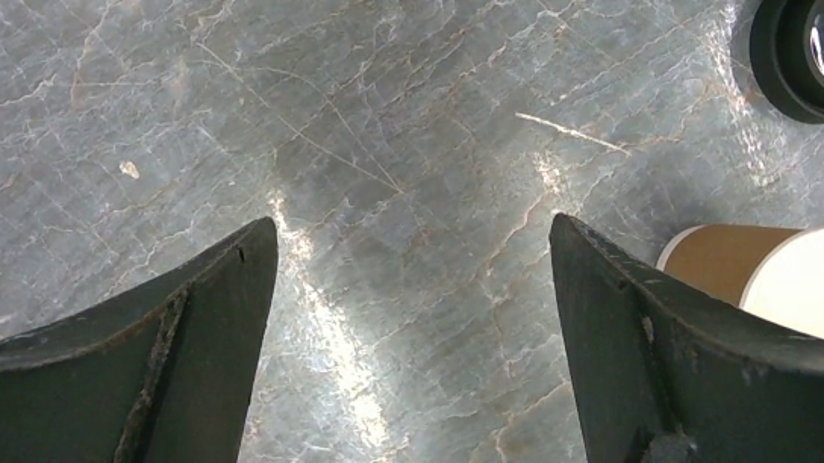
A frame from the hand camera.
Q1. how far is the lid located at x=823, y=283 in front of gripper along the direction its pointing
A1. 1.3 in

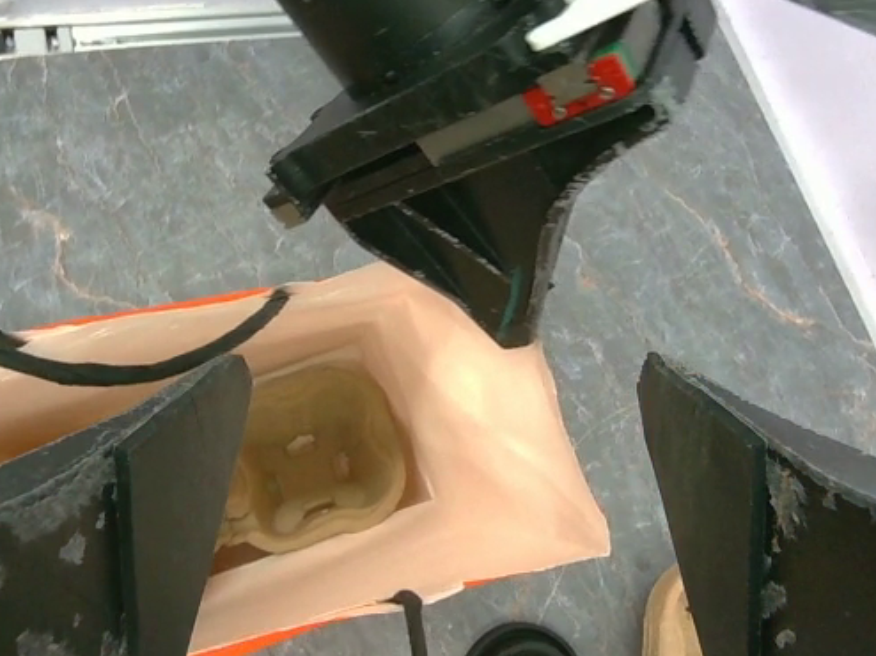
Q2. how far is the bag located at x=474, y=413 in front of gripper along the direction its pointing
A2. 2.2 in

